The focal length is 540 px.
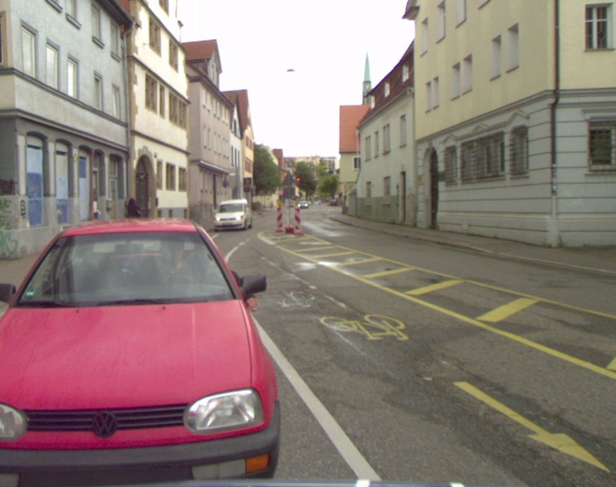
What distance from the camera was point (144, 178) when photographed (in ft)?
82.7

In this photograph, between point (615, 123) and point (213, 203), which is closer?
point (615, 123)

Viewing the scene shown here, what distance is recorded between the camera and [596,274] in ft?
44.7

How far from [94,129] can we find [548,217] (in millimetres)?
14990

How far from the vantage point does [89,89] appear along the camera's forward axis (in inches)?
706

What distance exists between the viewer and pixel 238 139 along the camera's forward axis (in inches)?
2102

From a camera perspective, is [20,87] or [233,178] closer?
[20,87]

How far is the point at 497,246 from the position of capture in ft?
61.6

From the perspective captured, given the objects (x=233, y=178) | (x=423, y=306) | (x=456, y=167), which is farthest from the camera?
(x=233, y=178)

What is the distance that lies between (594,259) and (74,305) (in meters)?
14.7

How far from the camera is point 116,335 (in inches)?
117

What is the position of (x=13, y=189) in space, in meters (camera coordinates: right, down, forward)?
(-7.69, -1.38, 12.59)

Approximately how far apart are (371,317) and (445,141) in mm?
18951

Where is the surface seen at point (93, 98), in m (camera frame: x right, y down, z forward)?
(-7.94, -5.34, 18.29)

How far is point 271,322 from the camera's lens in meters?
7.46

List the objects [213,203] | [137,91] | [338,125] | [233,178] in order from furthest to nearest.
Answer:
1. [338,125]
2. [233,178]
3. [213,203]
4. [137,91]

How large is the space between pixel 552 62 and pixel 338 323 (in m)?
13.1

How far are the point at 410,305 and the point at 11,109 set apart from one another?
10.7 meters

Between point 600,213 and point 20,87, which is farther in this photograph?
point 600,213

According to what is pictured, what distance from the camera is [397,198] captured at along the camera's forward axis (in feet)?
109

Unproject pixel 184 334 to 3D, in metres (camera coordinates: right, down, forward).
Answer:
(-0.74, 0.53, 3.07)

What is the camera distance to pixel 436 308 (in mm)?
8743

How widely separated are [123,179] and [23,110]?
9.21 meters
